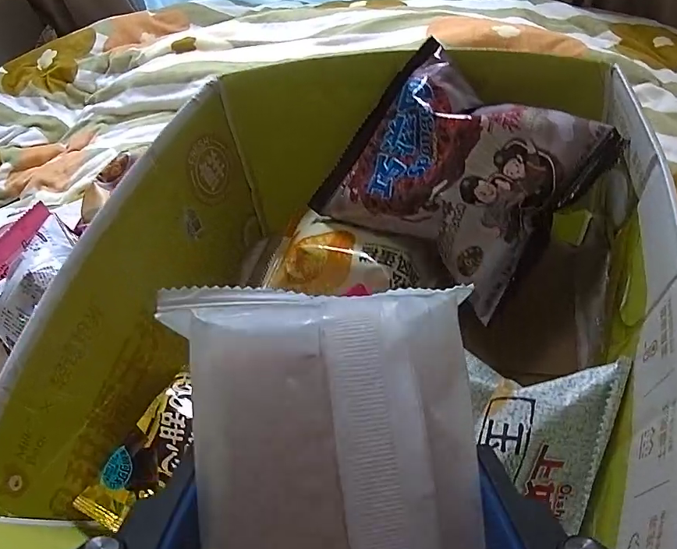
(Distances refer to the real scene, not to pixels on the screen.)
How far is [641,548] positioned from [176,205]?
0.897 ft

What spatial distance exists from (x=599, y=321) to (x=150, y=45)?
49.31 inches

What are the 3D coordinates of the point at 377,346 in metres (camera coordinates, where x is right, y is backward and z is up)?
(0.008, -0.098, -0.015)

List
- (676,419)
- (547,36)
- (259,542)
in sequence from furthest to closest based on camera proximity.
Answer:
(547,36) → (676,419) → (259,542)

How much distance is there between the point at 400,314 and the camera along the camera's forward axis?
10.2cm

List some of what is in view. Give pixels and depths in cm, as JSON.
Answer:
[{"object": "translucent white packet", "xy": [335, 471], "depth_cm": 8.8}, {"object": "green-and-white packet", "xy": [553, 447], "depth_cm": 15.1}]

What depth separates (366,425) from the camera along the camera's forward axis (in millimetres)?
92

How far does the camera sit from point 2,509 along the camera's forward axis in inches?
6.08

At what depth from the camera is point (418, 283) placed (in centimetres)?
22.9

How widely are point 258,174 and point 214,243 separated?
62 millimetres

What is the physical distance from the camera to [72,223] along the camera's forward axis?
1.491 feet

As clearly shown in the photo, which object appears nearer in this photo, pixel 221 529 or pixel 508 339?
pixel 221 529

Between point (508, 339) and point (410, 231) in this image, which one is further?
point (508, 339)

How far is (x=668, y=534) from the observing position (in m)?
0.09

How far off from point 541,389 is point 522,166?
94 mm

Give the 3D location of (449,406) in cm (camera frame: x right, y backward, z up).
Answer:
(2.4, -9.7, -2.8)

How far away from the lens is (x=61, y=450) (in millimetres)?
191

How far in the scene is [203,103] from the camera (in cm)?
28.1
